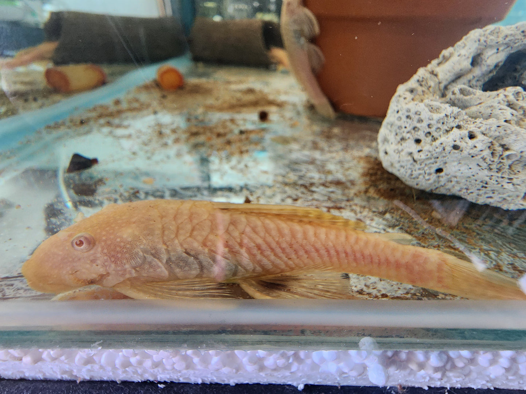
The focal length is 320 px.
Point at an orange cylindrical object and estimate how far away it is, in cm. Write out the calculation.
Pixel: (74, 77)
Edges: (46, 79), (105, 76)
Apparent size = sqrt((105 - 46)^2 + (79 - 76)^2) = 59 px
True size: about 4.7 cm
Depth = focal length * true size / apparent size = 320 * 4.7 / 59 = 25.5 cm
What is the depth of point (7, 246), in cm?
17.3
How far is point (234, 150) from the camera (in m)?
0.291
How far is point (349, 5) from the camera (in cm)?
19.2
